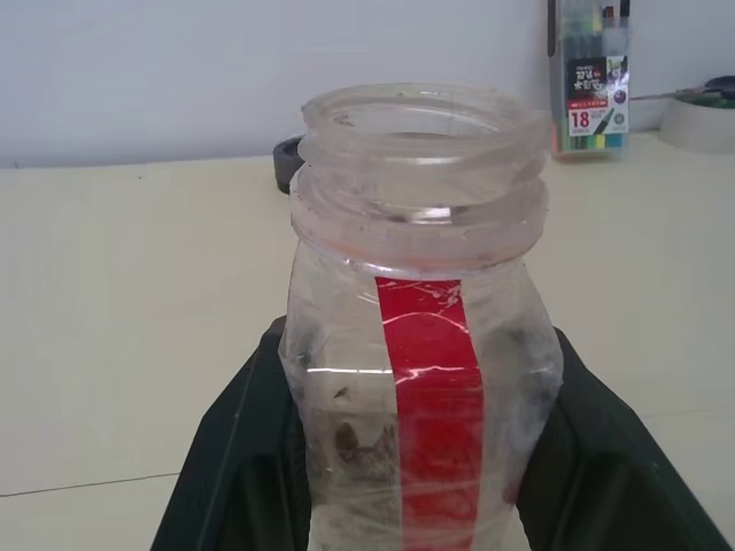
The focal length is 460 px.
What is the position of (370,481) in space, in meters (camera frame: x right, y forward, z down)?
(0.001, 0.067, 0.030)

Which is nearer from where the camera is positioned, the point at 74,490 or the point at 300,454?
the point at 300,454

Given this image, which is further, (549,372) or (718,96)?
(718,96)

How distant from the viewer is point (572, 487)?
0.062 m

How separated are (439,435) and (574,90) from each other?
47.4cm

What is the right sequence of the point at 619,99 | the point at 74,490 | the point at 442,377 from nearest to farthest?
the point at 442,377 → the point at 74,490 → the point at 619,99

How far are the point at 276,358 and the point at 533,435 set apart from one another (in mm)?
41

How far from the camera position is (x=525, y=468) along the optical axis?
0.228 ft

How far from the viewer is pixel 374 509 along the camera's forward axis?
69 mm

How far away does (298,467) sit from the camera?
6.5 cm

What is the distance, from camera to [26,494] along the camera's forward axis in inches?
7.21

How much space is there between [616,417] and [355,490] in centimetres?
3.9

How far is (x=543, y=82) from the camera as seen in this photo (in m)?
0.494

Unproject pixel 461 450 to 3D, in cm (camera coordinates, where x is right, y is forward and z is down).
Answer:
(1.3, 6.3, 2.4)

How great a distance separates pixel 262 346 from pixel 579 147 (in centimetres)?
46.5

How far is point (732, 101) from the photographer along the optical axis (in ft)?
1.500

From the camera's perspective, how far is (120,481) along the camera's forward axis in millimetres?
186

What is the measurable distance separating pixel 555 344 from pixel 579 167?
1.434ft

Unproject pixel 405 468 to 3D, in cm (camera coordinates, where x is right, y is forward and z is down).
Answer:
(0.6, 6.4, 2.7)

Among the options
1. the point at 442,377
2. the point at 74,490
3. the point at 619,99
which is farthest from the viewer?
the point at 619,99

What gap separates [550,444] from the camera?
0.213 ft

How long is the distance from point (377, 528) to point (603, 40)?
512 millimetres
